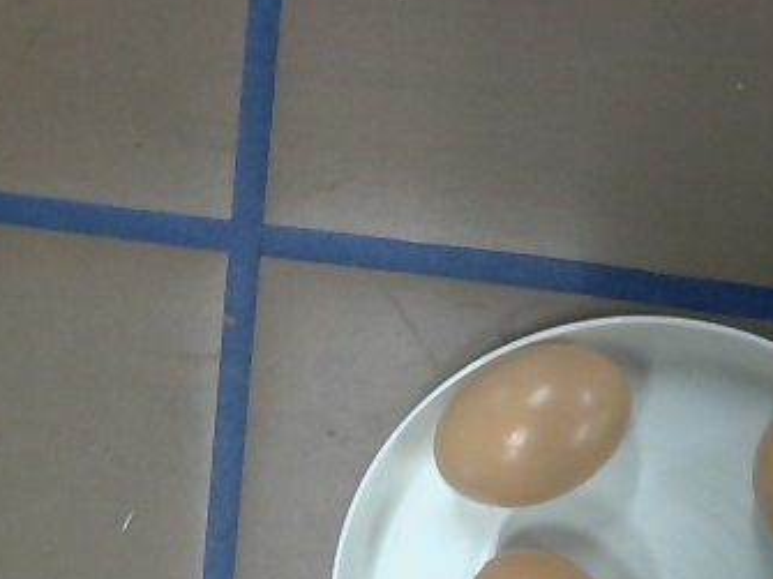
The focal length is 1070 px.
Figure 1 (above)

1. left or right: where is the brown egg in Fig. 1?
Right
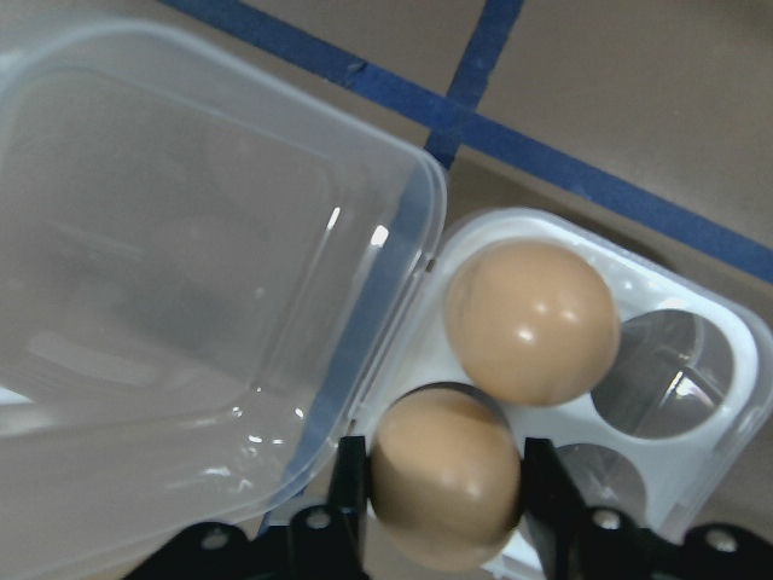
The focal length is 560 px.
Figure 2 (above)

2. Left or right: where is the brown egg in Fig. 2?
Right
